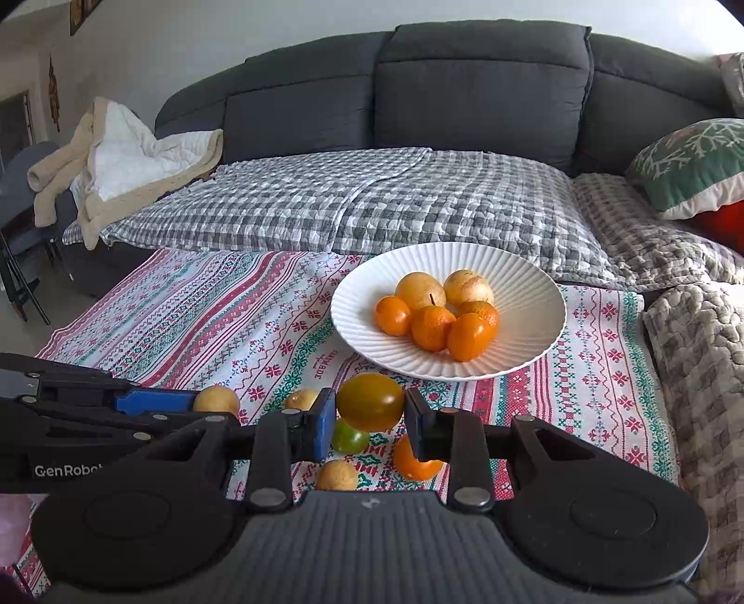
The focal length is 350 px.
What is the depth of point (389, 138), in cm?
85.7
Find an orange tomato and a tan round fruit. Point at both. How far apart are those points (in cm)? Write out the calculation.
Orange tomato: pixel (414, 470), depth ~ 19.4 cm
Tan round fruit: pixel (417, 290), depth ~ 29.7 cm
Offset across the image ~ 11.7 cm
Depth offset = 29.7 - 19.4 = 10.3 cm
Straight-line distance = sqrt(offset across the image**2 + depth offset**2) = sqrt(11.7**2 + 10.3**2) = 15.6 cm
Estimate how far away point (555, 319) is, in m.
0.259
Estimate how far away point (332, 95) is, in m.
0.879
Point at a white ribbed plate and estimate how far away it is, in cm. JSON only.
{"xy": [530, 305], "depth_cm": 29.6}
